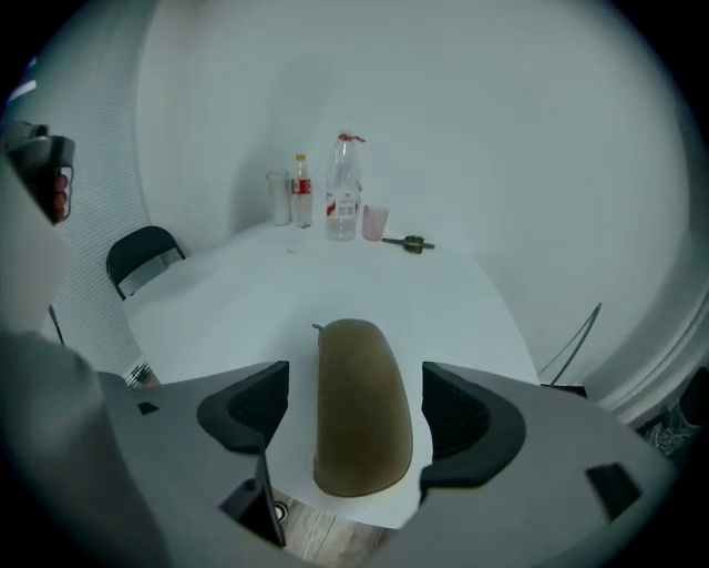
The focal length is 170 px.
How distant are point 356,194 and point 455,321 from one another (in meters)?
0.400

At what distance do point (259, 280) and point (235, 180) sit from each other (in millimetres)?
635

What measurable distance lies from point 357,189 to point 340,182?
0.168ft

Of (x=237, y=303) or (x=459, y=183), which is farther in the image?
(x=459, y=183)

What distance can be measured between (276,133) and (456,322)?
2.656 ft

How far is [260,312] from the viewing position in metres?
0.270

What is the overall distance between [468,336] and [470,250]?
1.237 ft

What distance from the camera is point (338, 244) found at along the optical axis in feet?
1.618

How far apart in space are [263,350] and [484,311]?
423mm

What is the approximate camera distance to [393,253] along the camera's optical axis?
475 millimetres

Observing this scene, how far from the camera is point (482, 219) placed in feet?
1.436

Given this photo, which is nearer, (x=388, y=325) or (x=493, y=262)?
(x=388, y=325)

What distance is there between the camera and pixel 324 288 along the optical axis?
0.330 m

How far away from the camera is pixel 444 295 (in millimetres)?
338

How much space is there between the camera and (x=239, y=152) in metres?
0.531

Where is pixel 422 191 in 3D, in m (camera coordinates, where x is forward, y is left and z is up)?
(0.459, -0.210, 0.276)

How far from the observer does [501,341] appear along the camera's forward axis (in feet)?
0.801

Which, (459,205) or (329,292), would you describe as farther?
(459,205)

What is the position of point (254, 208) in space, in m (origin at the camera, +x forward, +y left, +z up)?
(0.658, 0.454, 0.331)

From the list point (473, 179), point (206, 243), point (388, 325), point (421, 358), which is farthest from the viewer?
point (206, 243)

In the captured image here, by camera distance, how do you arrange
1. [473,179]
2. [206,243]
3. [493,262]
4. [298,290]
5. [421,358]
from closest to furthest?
[421,358], [298,290], [473,179], [493,262], [206,243]

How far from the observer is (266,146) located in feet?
1.650

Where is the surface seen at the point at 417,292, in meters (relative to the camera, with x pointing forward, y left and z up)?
(0.341, -0.133, -0.024)
